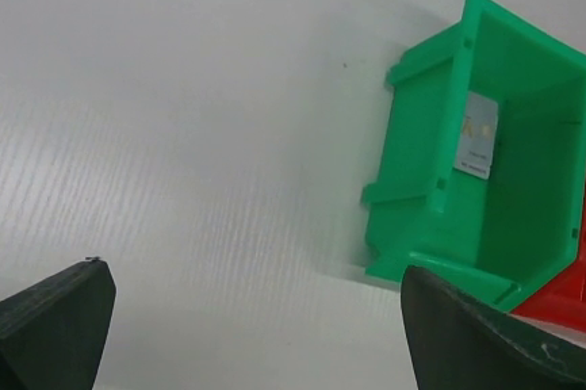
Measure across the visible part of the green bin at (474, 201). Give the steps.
Actual span ≈ 12.9 cm
Edge pixels: (387, 130), (584, 171)
Span in the image = sqrt((584 - 387)^2 + (171 - 130)^2) = 201 px
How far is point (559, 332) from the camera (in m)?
0.43
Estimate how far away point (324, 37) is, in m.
0.36
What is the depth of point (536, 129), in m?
0.38
